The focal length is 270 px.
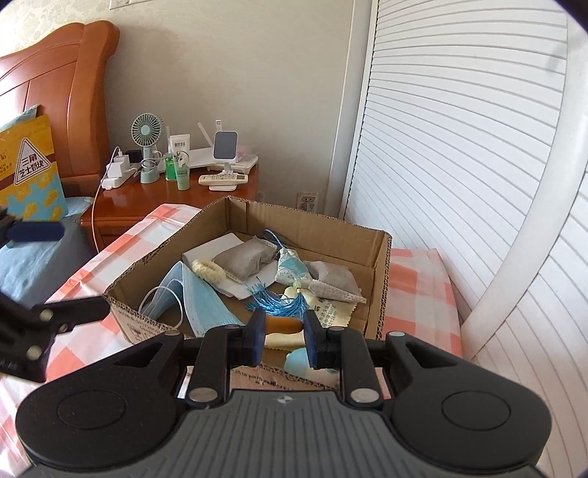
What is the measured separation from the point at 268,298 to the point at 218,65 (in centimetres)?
82.0

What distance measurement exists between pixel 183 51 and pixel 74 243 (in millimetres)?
693

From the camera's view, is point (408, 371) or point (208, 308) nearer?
point (408, 371)

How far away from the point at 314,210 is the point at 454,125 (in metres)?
0.747

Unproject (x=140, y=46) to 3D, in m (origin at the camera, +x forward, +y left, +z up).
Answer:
(0.639, 0.493, 0.706)

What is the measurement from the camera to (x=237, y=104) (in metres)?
0.827

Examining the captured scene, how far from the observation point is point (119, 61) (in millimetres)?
654

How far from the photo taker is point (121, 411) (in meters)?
0.045

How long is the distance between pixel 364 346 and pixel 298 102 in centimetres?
93.2

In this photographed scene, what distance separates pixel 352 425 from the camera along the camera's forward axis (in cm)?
4.7

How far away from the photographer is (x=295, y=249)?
0.415 meters

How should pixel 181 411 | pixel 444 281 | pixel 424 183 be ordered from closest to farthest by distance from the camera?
pixel 181 411 → pixel 444 281 → pixel 424 183

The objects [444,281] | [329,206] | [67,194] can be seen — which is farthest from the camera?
[329,206]

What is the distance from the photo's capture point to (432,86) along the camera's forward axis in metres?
0.417

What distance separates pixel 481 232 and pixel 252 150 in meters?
0.802

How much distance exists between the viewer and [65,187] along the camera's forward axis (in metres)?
0.682

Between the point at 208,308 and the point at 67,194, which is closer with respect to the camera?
the point at 208,308

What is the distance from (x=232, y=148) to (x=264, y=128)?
0.851 feet

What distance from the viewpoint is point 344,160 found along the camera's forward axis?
0.953 m

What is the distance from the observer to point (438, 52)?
366 mm

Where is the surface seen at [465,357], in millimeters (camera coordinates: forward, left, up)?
(303, -256, -149)

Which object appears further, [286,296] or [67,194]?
[67,194]

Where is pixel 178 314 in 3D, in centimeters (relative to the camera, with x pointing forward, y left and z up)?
(28.2, 11.7, -6.8)
